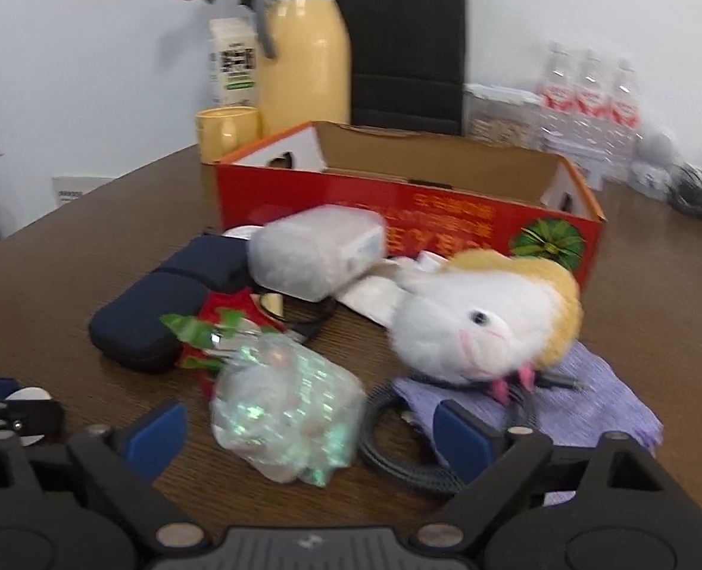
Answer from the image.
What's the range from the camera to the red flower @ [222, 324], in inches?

8.8 inches.

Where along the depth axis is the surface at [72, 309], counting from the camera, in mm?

293 millimeters.

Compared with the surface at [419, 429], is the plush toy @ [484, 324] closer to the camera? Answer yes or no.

Yes.

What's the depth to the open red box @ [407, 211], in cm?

33.5 centimeters.

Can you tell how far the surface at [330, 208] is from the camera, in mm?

333 millimeters.

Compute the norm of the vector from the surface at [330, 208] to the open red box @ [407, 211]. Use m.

0.059 meters.

